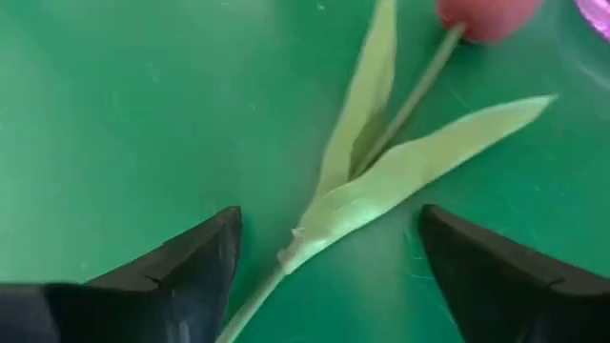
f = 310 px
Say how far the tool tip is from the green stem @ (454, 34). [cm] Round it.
9 centimetres
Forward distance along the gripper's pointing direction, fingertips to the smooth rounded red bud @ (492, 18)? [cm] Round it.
3 centimetres
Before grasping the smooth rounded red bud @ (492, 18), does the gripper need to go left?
Nope
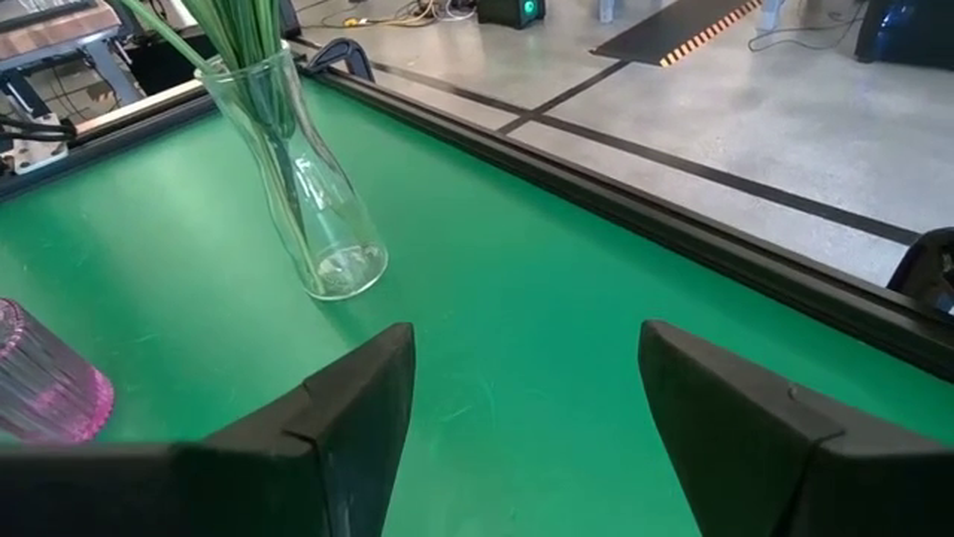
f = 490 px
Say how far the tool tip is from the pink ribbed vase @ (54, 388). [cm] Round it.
26 centimetres
